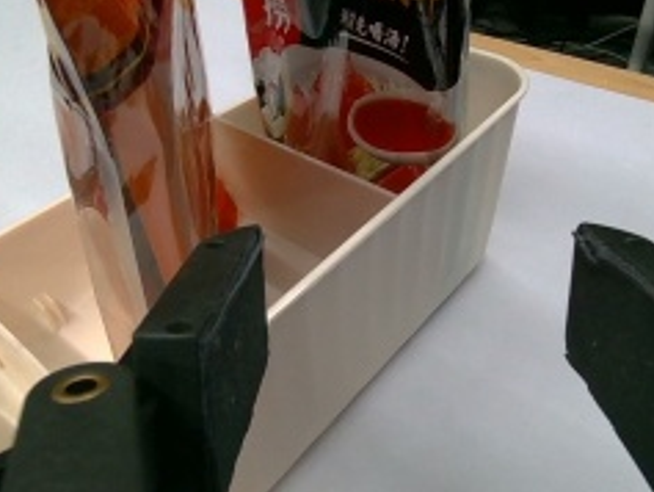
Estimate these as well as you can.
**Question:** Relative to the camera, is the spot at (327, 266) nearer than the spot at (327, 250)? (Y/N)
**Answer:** Y

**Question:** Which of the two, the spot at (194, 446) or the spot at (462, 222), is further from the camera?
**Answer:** spot at (462, 222)

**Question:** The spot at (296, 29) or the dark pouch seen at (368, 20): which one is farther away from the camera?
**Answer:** spot at (296, 29)

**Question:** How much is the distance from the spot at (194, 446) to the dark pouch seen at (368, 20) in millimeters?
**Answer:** 173

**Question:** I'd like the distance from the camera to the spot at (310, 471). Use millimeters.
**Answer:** 214

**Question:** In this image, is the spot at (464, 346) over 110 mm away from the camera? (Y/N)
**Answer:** Y

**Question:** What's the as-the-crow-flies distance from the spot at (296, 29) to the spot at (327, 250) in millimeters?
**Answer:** 97

